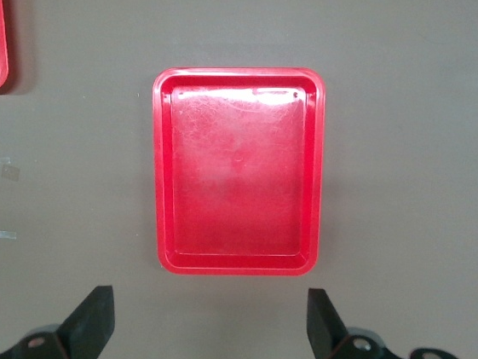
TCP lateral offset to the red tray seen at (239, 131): 2 centimeters right
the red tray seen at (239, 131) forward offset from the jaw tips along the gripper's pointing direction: 39 centimeters
